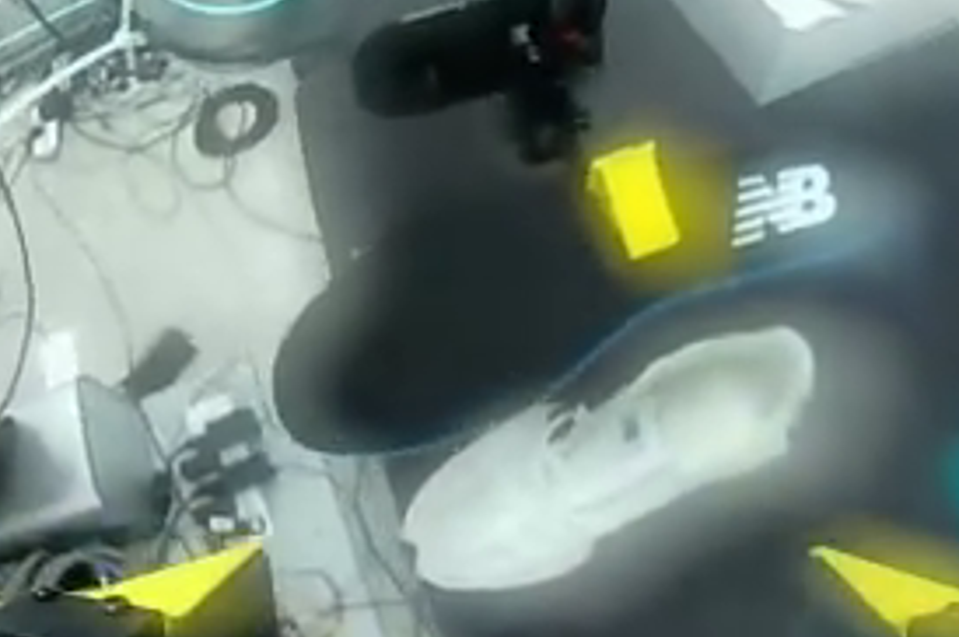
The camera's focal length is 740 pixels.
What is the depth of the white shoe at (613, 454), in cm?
46.6
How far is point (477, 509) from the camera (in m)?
0.448
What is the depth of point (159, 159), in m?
1.535
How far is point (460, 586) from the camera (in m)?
0.452
